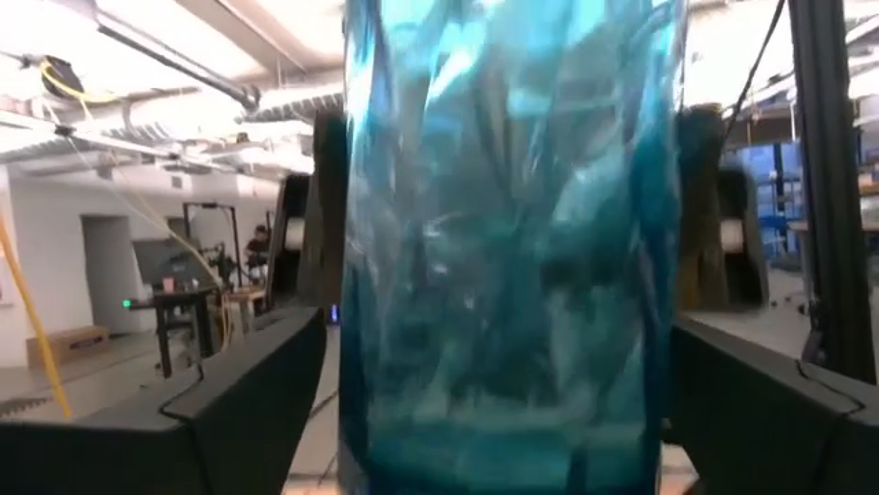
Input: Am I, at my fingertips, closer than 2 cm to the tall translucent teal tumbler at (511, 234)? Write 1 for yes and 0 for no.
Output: 0
